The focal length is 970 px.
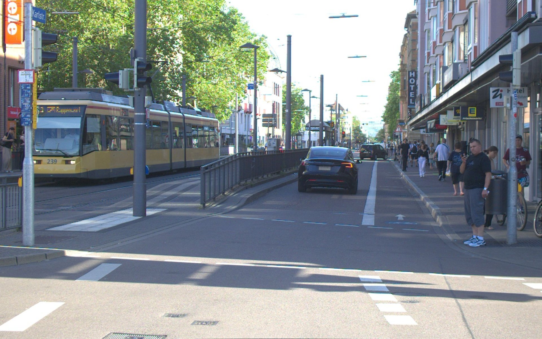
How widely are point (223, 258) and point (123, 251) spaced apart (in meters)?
1.47

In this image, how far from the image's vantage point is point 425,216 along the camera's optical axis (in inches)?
862

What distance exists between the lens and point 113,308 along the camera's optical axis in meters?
9.13

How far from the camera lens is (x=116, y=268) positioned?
11.9m

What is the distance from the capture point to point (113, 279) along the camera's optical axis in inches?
429

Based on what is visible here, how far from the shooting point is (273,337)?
8.04 meters

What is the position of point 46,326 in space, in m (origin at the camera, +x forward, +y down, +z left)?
(8.29, 1.36, 1.91)

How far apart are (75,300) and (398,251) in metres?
6.42

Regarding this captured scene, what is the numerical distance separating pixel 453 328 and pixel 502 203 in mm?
7860

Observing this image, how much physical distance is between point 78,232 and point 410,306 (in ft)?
25.6

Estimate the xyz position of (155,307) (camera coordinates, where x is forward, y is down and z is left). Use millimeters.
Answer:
(9338, 1355, 1095)

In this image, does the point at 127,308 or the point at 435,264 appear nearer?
the point at 127,308

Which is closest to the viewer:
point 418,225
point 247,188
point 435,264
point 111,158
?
point 435,264

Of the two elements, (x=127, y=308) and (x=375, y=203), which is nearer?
(x=127, y=308)

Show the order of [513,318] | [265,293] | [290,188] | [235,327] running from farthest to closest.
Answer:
[290,188] → [265,293] → [513,318] → [235,327]

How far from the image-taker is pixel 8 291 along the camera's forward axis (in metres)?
10.1

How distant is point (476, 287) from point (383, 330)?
3220mm

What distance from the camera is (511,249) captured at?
50.0 ft

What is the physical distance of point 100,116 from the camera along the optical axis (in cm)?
3361

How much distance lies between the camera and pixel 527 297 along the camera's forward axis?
34.9ft

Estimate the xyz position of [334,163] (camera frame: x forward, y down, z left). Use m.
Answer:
(28.90, -0.08, -1.96)

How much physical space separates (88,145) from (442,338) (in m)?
26.3

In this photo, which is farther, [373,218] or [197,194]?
[197,194]
